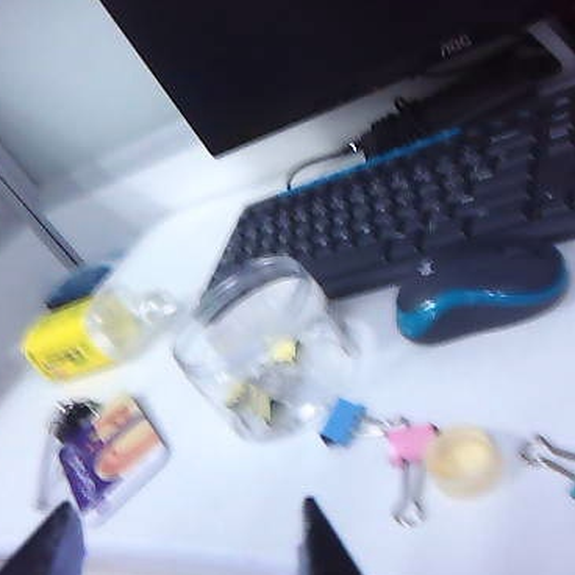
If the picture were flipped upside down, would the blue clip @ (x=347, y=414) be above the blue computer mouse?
yes
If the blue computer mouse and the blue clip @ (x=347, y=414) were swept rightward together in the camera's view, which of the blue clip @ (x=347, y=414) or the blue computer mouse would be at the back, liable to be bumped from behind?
the blue clip
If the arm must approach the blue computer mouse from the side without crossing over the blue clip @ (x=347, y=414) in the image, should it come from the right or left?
right
